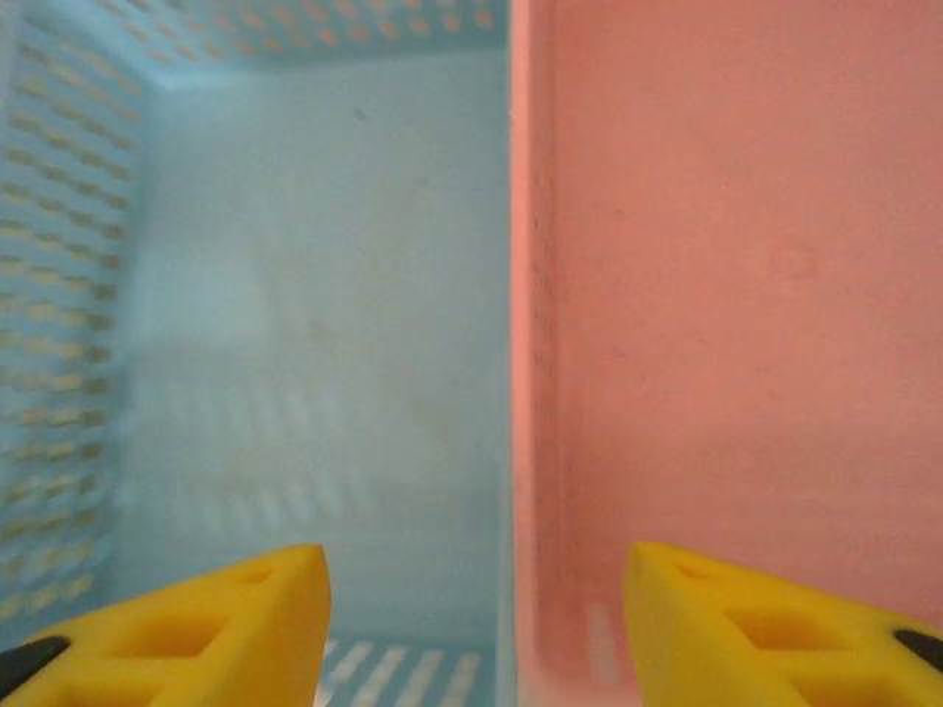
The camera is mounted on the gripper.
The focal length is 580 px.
To push the smooth blue plastic basket located at column 254, row 202 off the nearer of the photo's left and right edges, which side of it do I poke, right or left? Return JSON.
Answer:
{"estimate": "right"}
Sweeping sideways from the photo's centre, which direction gets you to the smooth blue plastic basket located at column 254, row 202 before you hit the edge, right or left? Return JSON.
Answer:
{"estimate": "left"}
